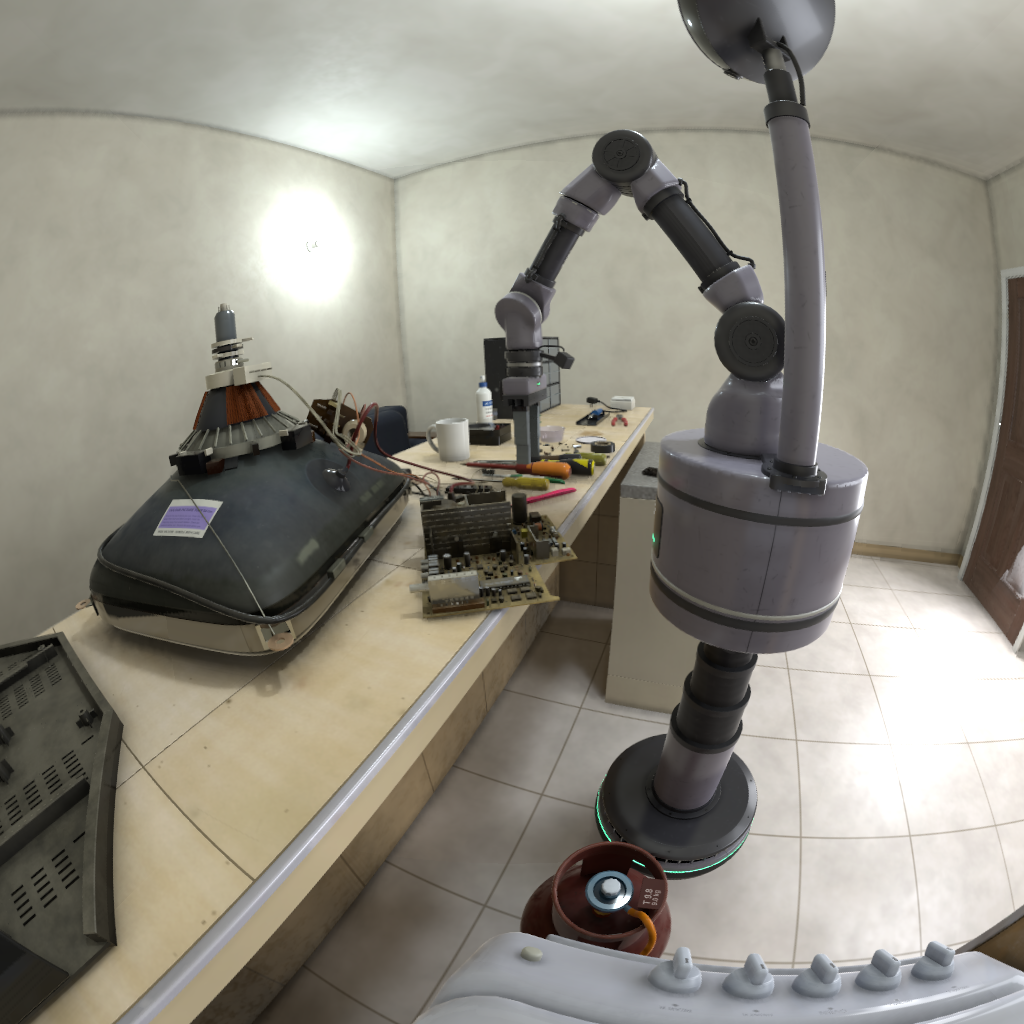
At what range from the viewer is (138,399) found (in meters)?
1.494

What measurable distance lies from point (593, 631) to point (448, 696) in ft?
5.696

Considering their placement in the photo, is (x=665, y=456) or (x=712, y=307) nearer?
(x=665, y=456)

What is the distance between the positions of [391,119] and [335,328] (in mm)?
1405

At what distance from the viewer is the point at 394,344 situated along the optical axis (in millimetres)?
3196

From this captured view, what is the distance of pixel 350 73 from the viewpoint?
50.02 inches

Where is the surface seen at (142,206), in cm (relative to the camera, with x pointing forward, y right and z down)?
(121.5, -171.5, -141.8)

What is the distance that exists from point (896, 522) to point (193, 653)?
3490 millimetres

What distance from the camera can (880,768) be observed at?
1.010 m

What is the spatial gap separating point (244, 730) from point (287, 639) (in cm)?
9.2

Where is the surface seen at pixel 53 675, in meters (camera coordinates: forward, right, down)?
(0.299, -0.537, 0.192)

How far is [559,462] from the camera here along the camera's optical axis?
88.7 centimetres

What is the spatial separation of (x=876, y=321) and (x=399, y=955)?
3588 mm

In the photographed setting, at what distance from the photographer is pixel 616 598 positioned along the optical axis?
1404 mm

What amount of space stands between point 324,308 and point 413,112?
1354 millimetres

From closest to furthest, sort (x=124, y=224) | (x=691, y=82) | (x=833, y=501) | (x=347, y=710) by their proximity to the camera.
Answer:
(x=347, y=710)
(x=833, y=501)
(x=124, y=224)
(x=691, y=82)

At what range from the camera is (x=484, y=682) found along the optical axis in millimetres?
1511

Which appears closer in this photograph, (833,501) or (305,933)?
(833,501)

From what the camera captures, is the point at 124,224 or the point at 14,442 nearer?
the point at 14,442

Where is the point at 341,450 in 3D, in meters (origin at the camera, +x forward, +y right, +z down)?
(0.498, -0.201, -0.072)

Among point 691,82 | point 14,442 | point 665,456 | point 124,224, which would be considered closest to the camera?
point 665,456

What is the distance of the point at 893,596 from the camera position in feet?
6.331

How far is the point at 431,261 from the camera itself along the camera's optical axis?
2.930 metres
